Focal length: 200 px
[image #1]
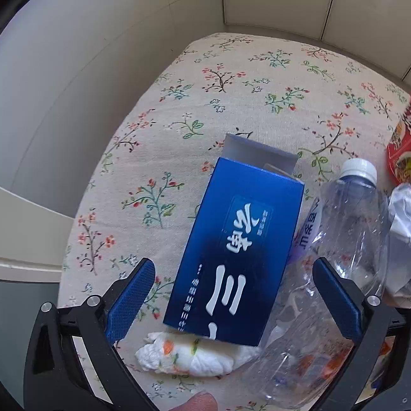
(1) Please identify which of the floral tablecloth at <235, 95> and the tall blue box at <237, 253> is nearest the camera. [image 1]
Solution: I'd say the tall blue box.
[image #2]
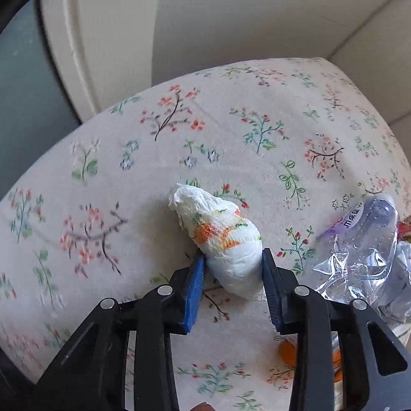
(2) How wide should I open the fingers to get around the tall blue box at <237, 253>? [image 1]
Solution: It measures about 55 mm.
